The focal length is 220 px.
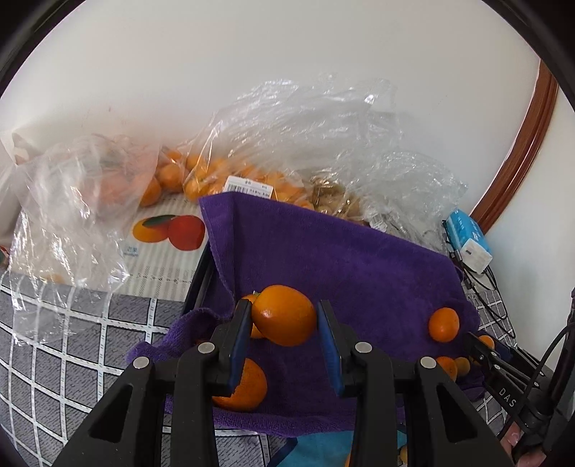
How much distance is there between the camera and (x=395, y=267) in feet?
0.86

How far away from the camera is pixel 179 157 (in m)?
0.25

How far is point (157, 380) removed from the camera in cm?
5.6

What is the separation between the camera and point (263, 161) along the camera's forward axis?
0.878ft

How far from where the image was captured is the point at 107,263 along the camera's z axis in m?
0.14

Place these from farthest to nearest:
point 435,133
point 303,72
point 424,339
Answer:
point 435,133, point 303,72, point 424,339

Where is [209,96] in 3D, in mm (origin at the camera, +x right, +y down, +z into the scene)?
(-107, -193, 252)

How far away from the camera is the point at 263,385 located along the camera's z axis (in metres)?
0.12

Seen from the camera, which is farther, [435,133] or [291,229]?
[435,133]

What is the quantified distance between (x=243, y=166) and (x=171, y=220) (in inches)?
4.23

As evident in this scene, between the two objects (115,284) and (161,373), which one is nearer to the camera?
(161,373)

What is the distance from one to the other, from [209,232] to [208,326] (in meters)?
0.08

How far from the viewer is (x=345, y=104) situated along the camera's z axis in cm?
20.7

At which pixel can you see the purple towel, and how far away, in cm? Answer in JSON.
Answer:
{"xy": [342, 266], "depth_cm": 24.2}

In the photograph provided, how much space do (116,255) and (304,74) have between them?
30.6cm

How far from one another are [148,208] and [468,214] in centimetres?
74.7

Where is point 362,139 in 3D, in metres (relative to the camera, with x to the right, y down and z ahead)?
(0.108, -0.139, 0.290)

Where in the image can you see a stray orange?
(403, 454)

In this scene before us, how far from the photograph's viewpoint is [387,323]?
20.2cm
